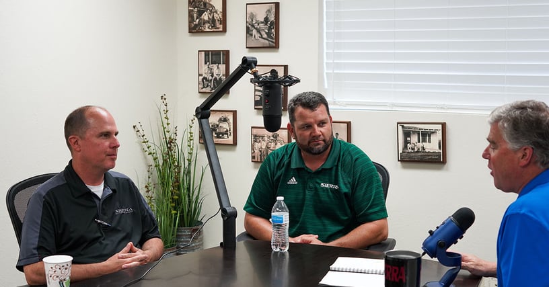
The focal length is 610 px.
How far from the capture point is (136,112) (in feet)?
13.7

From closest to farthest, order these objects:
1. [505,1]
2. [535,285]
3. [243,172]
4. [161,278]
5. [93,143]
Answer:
1. [535,285]
2. [161,278]
3. [93,143]
4. [505,1]
5. [243,172]

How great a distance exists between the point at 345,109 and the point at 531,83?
46.1 inches

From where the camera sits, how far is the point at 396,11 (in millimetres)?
3988

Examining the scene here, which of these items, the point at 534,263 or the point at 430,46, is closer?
the point at 534,263

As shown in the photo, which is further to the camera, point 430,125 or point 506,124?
point 430,125

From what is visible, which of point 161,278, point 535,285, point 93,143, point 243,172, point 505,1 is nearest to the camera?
point 535,285

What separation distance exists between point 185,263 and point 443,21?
2480 millimetres

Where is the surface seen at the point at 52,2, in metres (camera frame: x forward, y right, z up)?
(3.40, -1.24, 0.79)

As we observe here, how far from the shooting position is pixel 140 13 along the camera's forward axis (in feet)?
13.8

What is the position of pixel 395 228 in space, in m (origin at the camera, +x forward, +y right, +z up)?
(4.02, 0.80, -0.56)

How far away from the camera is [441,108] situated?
3932mm

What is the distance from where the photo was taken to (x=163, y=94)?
4453 mm

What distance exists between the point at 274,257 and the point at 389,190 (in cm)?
184

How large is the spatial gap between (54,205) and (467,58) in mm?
2663

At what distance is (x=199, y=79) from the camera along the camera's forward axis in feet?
14.8

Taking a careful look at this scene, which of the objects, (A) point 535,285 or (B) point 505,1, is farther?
(B) point 505,1

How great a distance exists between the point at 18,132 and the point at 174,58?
62.6 inches

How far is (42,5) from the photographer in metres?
3.33

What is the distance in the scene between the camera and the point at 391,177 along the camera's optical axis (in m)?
4.03

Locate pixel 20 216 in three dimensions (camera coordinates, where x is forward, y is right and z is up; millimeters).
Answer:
(2469, -1033, -295)

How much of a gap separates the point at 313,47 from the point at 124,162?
1497 millimetres

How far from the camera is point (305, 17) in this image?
4172 millimetres
